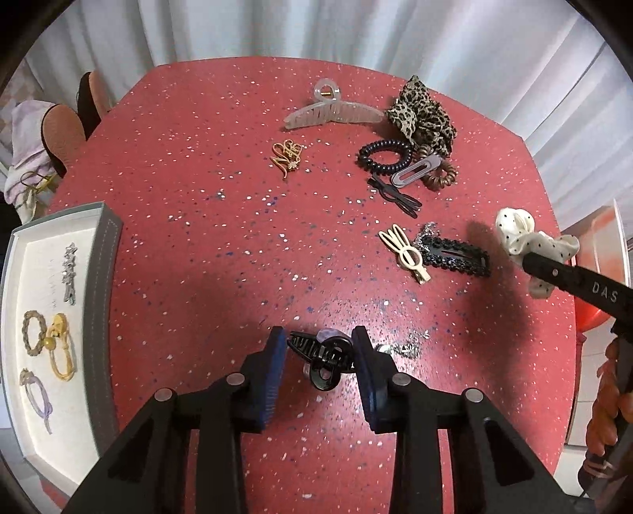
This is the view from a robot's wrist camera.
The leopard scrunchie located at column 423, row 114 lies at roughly 21.7 cm from the camera.
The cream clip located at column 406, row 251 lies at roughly 19.1 cm from the camera.
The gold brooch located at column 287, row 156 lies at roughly 20.8 cm from the camera.
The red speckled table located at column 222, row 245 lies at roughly 17.7 cm from the camera.
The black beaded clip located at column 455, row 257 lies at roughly 19.8 cm from the camera.
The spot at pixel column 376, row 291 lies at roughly 18.1 cm from the camera.
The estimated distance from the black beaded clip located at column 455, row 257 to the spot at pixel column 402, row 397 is 16.8 cm.
